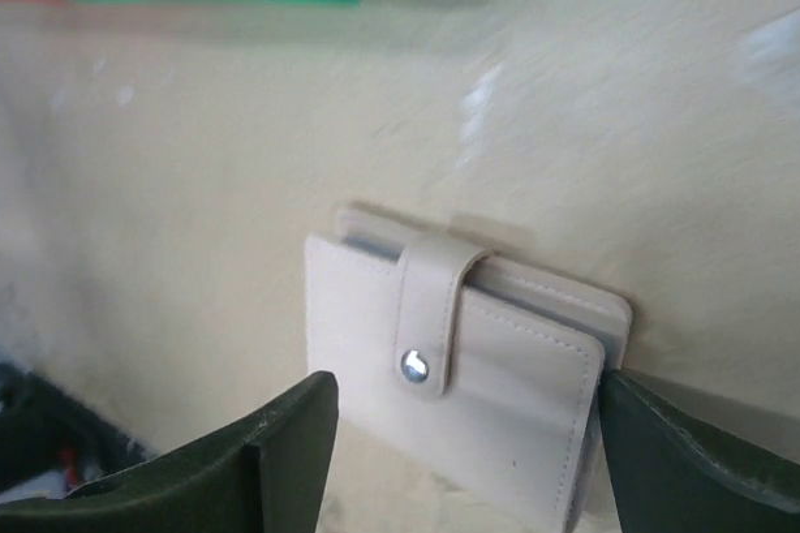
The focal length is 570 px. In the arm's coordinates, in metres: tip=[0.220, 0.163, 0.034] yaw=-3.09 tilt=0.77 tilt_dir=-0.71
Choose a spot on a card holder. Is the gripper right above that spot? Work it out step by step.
Card holder: at (468, 344)
Where the gripper would land: (486, 366)
Offset right in the image ~ -0.006 m
Offset up in the image ~ 0.005 m
Image right, in the arm's axes = (cos(yaw), sin(yaw)) = (cos(-3.09), sin(-3.09)) = (-0.999, -0.052)
Image up, in the arm's axes = (-sin(yaw), cos(yaw)) = (0.052, -0.999)
Move = offset right * image right + offset up * image up = -0.006 * (-0.999, -0.052) + 0.005 * (0.052, -0.999) = (0.006, -0.005) m
Target = tip + move = (0.220, 0.163) + (0.006, -0.005) = (0.226, 0.158) m
Length of the move = sqrt(0.006**2 + (-0.005)**2) = 0.008 m
Lined up (within 0.02 m)? 0.008 < 0.02, so yes
